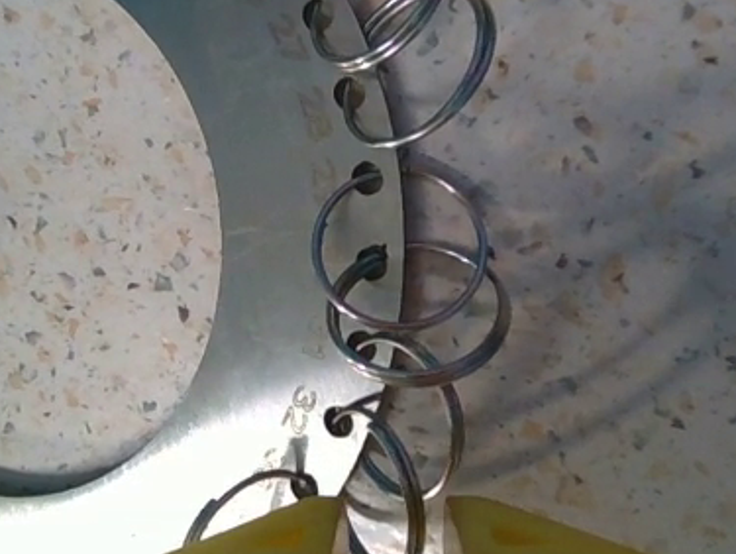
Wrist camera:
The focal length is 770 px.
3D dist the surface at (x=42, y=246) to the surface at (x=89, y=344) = 0.017 meters
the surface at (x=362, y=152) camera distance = 0.105 meters
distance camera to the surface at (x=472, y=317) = 0.104 meters
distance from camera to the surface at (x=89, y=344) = 0.123 meters
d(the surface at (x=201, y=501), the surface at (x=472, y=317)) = 0.052 meters
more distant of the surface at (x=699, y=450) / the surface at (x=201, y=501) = The surface at (x=201, y=501)
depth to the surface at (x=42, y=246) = 0.123 meters
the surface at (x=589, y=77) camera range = 0.095 meters
